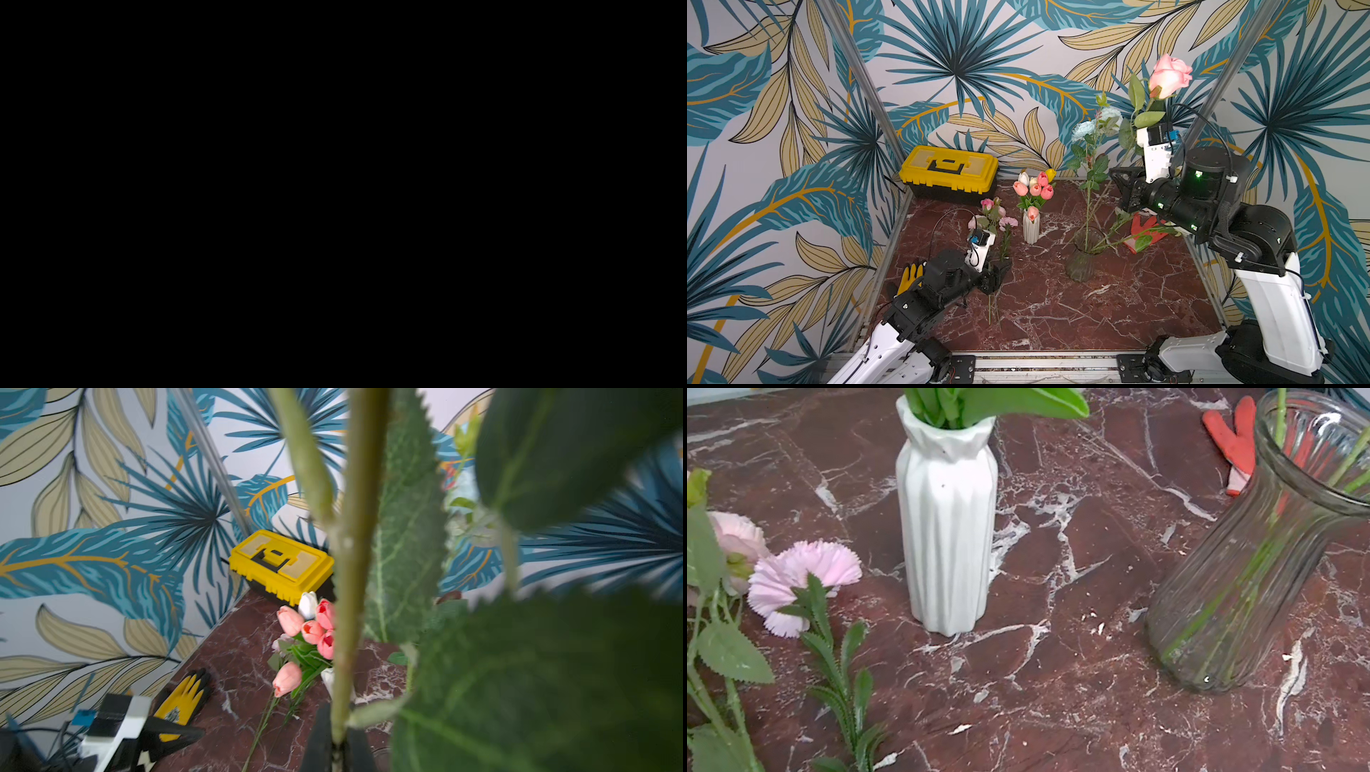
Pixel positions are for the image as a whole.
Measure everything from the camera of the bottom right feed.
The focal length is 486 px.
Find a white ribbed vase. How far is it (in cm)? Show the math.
Location: (947, 537)
Edges: (900, 516), (995, 516)
Span in the image = 995 - 900 = 95 px
Actual span ~ 5.8 cm
Distance from the camera = focal length * actual span / span in the image = 486 * 5.8 / 95 = 29.7 cm
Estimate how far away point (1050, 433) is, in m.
0.580
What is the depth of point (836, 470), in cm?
47.1
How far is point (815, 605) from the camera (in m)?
0.343
